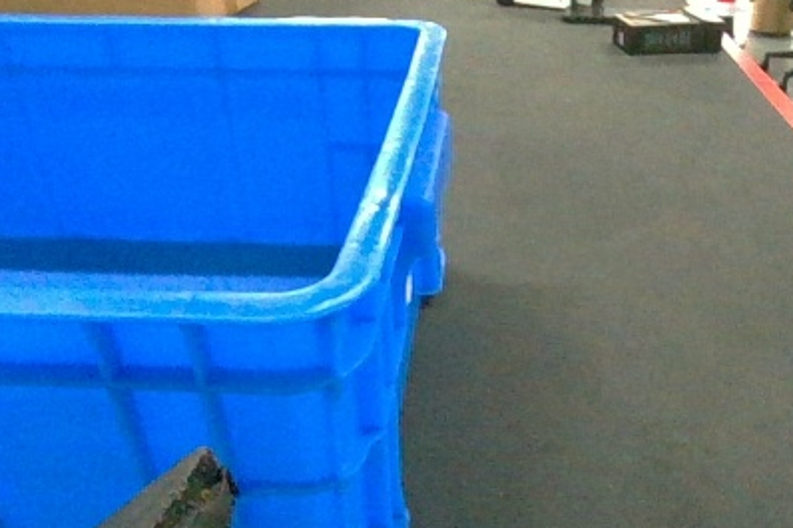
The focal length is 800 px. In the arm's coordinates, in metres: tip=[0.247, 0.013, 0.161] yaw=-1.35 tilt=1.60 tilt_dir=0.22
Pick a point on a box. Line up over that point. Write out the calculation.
Box: pixel (130, 357)
Spot straight below the gripper: below the picture
Offset right in the picture ~ -0.113 m
Offset up in the picture ~ 0.117 m
Picture right, in the arm's axes = (cos(yaw), sin(yaw)) = (cos(-1.35), sin(-1.35)) = (0.219, -0.976)
Picture up, in the arm's axes = (-sin(yaw), cos(yaw)) = (0.976, 0.219)
Move = offset right * picture right + offset up * picture up = -0.113 * (0.219, -0.976) + 0.117 * (0.976, 0.219) = (0.089, 0.136) m
Target = tip + move = (0.247, 0.013) + (0.089, 0.136) = (0.336, 0.149) m
Length of the move = sqrt(0.089**2 + 0.136**2) = 0.163 m
Lined up before the move (within 0.02 m)? 0.163 >= 0.02, so no
